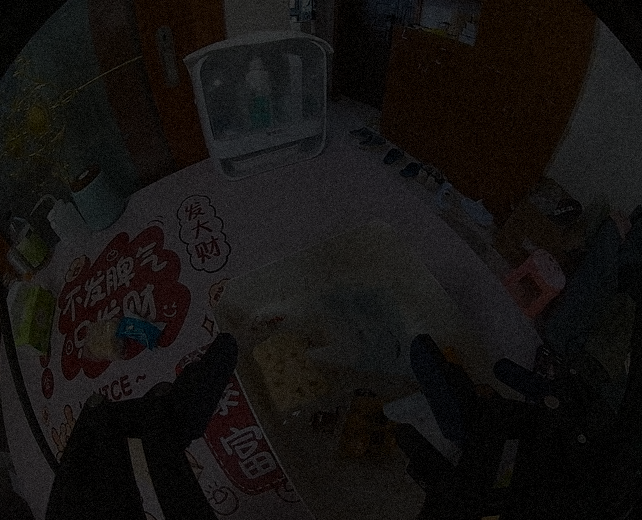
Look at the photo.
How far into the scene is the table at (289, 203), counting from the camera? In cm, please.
48.3 centimeters

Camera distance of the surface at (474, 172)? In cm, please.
147.6 centimeters

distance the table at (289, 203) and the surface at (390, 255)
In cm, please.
22.7 centimeters

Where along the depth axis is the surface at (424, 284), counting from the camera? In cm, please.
30.5 centimeters

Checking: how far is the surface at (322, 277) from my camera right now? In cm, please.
36.5 centimeters

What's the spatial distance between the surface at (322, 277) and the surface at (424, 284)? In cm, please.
14.0 centimeters

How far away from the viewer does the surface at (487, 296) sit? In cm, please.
36.9 centimeters

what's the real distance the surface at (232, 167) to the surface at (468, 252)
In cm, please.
49.5 centimeters

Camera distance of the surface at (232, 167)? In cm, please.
50.0 centimeters

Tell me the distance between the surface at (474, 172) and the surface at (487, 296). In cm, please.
150.1 centimeters

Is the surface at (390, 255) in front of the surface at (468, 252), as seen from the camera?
Yes

